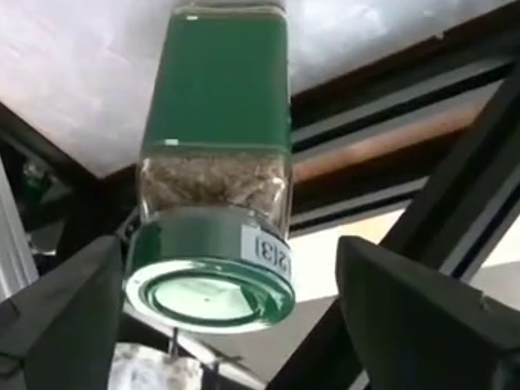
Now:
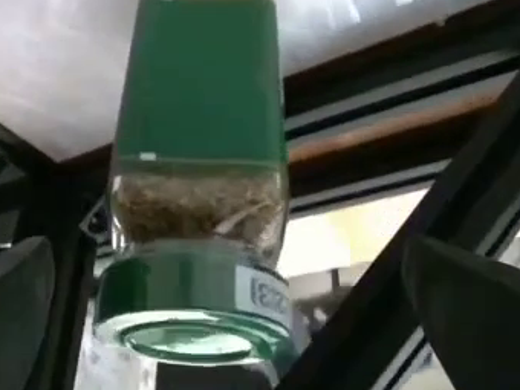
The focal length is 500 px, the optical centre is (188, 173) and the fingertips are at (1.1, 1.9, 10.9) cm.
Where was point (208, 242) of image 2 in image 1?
[220, 209]
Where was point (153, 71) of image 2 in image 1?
[178, 75]
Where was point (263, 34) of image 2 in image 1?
[275, 45]
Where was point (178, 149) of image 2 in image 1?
[197, 136]
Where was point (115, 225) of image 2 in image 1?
[143, 205]
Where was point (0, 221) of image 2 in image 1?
[46, 233]
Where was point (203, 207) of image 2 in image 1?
[218, 184]
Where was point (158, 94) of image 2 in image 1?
[182, 93]
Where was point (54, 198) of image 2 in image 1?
[95, 209]
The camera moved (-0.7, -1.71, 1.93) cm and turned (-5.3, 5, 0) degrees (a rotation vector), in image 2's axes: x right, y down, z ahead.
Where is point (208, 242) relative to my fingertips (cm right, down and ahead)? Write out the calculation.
In image 1: (220, 209)
Lens distortion: small
With the camera's turn undone = (220, 209) rotated by (5.3, -5, 0) degrees = (176, 163)
Disparity in y = 163 − 242 = -79 px
Pixels from centre = 163 − 173 = -10 px
Depth = (focal length × move down − pixels from centre × move ahead) ÷ disparity = (500 × (-1.71) − (-10) × 1.93) ÷ (-79) = (-855 − (-19.3)) ÷ (-79) = -835.7 ÷ (-79) = 10.6 cm
Right of the camera = (x − centre x) × depth ÷ focal length = (208 − 188) × 10.6 ÷ 500 = 0.4 cm
Down from the camera = (y − centre y) × depth ÷ focal length = (242 − 173) × 10.6 ÷ 500 = 1.5 cm
From the fingertips = (right, down, depth) − fingertips = (0.4, 1.5, 10.6) − (1.1, 1.9, 10.9) = (-0.7, -0.4, -0.3) cm
If I closed now, would that point be between the fingertips? yes
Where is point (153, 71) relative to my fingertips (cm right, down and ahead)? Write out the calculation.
In image 1: (178, 75)
Lens distortion: small
With the camera's turn undone = (178, 75) rotated by (5.3, -5, 0) degrees = (133, 25)
Disparity in y = 25 − 71 = -46 px
Pixels from centre = 25 − 173 = -148 px
Depth = (focal length × move down − pixels from centre × move ahead) ÷ disparity = (500 × (-1.71) − (-148) × 1.93) ÷ (-46) = (-855 − (-285.64)) ÷ (-46) = -569.36 ÷ (-46) = 12.4 cm
Right of the camera = (x − centre x) × depth ÷ focal length = (153 − 188) × 12.4 ÷ 500 = -0.9 cm
Down from the camera = (y − centre y) × depth ÷ focal length = (71 − 173) × 12.4 ÷ 500 = -2.5 cm
From the fingertips = (right, down, depth) − fingertips = (-0.9, -2.5, 12.4) − (1.1, 1.9, 10.9) = (-2.0, -4.4, 1.5) cm
If I closed now, would that point be between the fingertips? no
